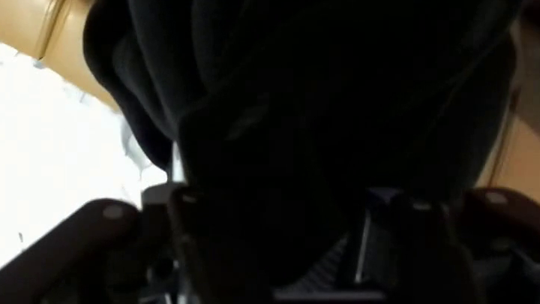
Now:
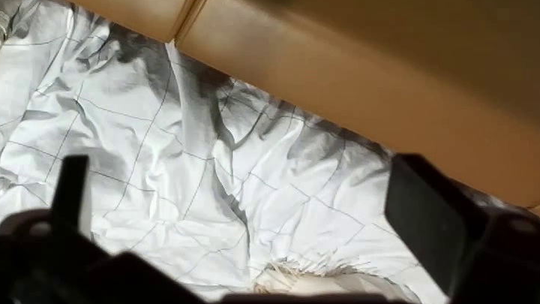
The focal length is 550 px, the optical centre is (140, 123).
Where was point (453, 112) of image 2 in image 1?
hidden
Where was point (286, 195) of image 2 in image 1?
hidden
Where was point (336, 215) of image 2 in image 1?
hidden
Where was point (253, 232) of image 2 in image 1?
hidden
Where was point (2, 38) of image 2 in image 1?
out of view
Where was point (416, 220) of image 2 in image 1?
on the gripper
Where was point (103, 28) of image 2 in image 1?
hidden
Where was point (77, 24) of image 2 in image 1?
out of view
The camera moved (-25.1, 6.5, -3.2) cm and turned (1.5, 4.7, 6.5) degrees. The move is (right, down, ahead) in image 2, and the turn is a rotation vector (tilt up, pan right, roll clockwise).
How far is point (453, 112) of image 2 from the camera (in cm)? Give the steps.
Same point in image 1: hidden, so can't triangulate
Depth ≈ 74.1 cm
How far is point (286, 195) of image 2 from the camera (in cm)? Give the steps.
Same point in image 1: hidden, so can't triangulate
Depth ≈ 111.8 cm
